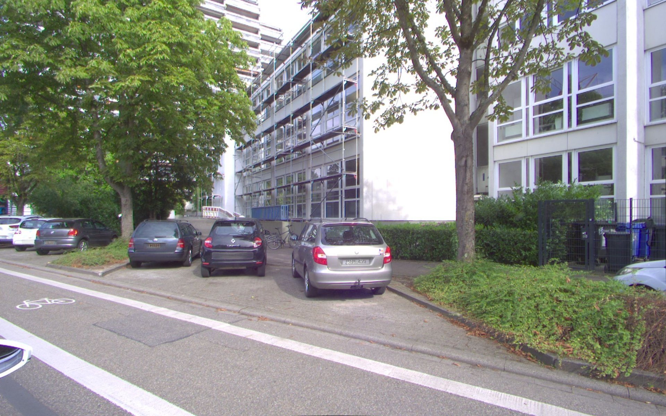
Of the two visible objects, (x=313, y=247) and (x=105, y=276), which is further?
(x=105, y=276)

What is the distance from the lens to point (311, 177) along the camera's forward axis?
1990 cm

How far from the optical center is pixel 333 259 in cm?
606

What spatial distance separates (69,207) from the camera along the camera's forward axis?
30.3m

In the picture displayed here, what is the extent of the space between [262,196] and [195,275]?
17.6 meters

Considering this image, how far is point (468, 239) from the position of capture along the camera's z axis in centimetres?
678

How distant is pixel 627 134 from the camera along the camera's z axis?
41.9ft

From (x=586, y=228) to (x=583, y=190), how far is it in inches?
72.8

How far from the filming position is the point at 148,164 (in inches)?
696

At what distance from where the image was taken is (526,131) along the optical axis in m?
16.1

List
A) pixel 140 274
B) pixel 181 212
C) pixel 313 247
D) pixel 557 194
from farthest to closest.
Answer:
pixel 181 212, pixel 557 194, pixel 140 274, pixel 313 247

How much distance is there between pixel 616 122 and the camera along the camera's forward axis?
13032 millimetres

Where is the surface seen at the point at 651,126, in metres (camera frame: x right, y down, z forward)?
(12.57, -3.36, 13.47)

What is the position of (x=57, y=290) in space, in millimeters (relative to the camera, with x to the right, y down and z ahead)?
(-5860, 1547, 7217)

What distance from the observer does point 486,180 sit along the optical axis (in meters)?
18.7

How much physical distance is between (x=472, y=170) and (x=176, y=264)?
9.42 m

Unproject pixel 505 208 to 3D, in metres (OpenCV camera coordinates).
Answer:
(5.57, -0.17, 11.00)

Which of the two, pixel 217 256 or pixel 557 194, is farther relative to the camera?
pixel 557 194

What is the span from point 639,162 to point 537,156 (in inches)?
140

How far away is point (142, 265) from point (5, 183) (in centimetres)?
1731

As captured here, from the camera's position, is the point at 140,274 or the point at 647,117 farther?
the point at 647,117

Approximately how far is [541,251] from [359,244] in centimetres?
545

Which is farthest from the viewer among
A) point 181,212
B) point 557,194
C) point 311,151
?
point 181,212
